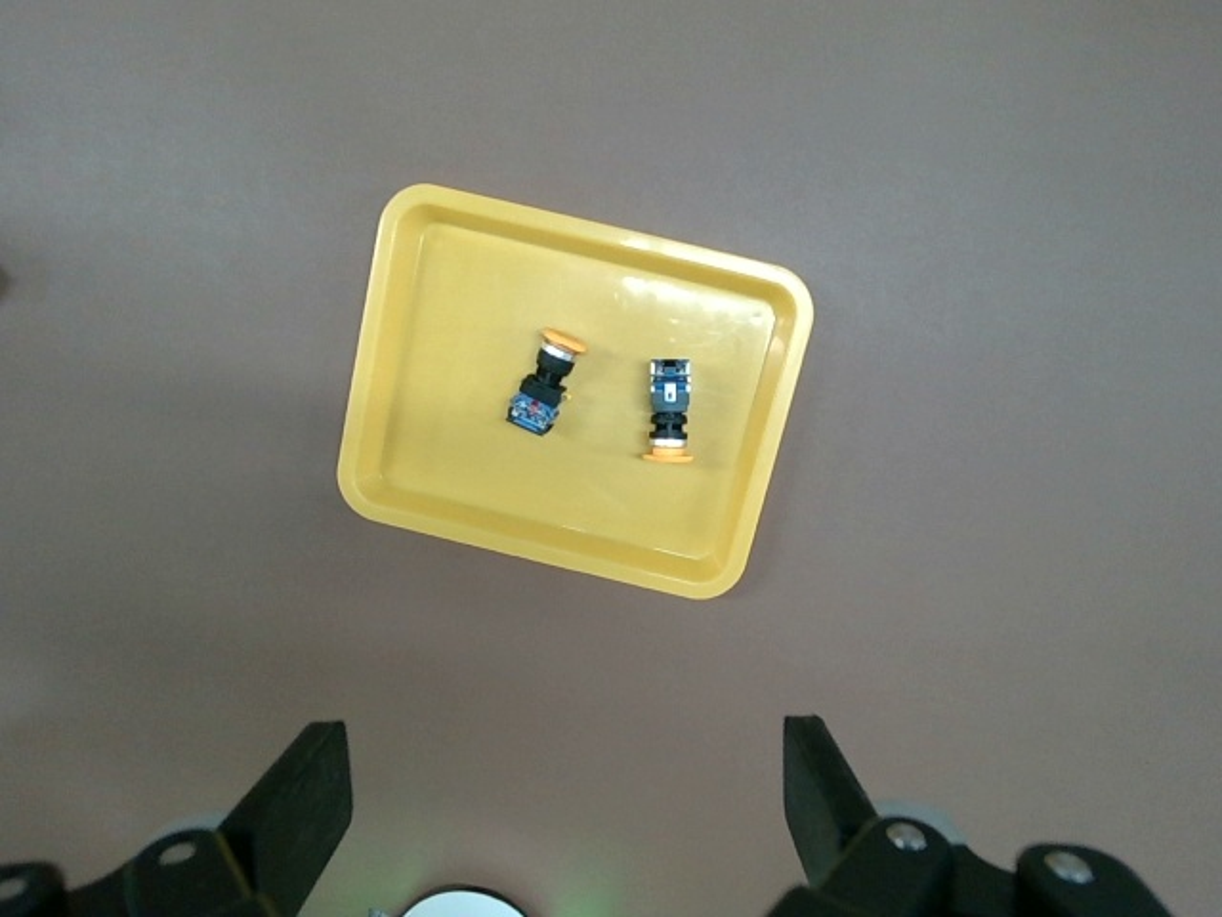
<question>Quick check: the yellow tray wider than 700 millimeters? Write 1 for yes and 0 for no.</question>
<answer>0</answer>
